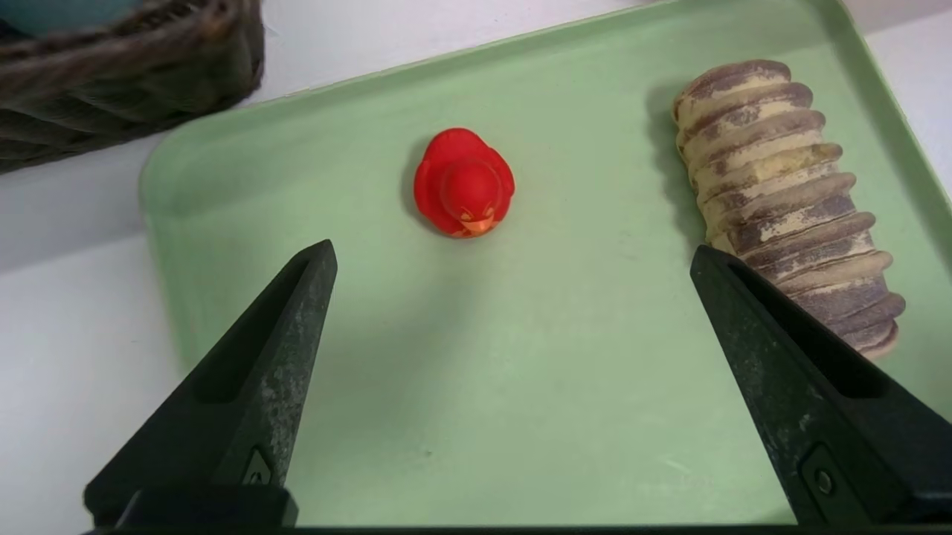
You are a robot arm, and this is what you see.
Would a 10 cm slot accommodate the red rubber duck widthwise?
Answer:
yes
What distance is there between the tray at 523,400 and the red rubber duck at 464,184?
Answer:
10.2 cm
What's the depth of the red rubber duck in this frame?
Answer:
19.9 cm
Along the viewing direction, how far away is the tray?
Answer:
22.2 cm
